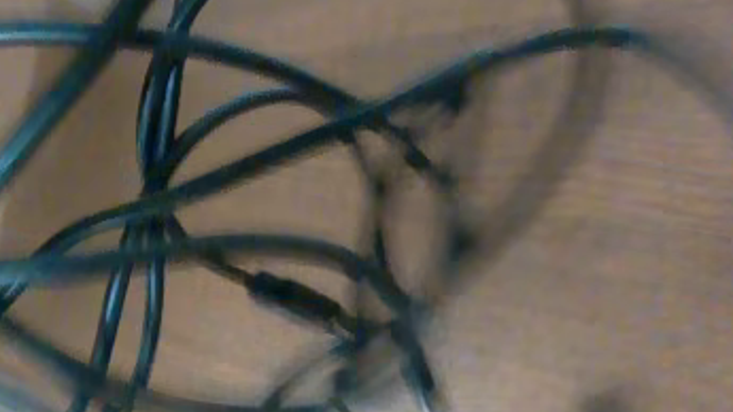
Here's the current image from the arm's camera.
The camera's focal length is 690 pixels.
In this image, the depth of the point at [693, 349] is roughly 30.2cm.
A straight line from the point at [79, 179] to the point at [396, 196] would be 48.5cm long.
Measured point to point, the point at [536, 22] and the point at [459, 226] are 11.9cm apart.
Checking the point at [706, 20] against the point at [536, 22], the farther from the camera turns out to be the point at [536, 22].
